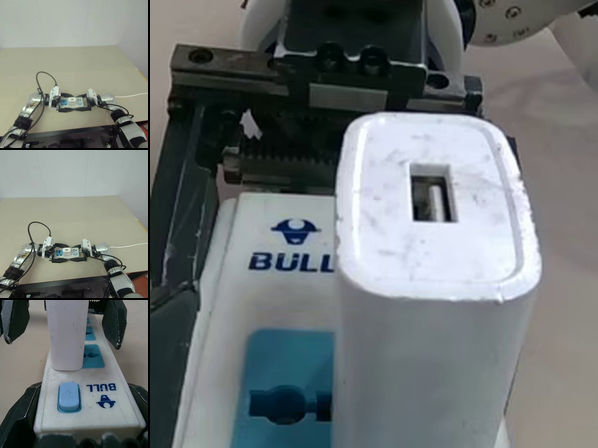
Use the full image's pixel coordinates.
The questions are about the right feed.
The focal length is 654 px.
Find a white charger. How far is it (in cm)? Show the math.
Pixel: (435, 311)
Edges: (341, 315), (528, 319)
Apparent size = sqrt((528 - 341)^2 + (319 - 315)^2) = 187 px
Physical size: about 2.5 cm
Depth = focal length * physical size / apparent size = 654 * 2.5 / 187 = 8.7 cm
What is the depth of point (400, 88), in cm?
15.9
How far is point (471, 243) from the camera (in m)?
0.089
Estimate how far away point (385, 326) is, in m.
0.084
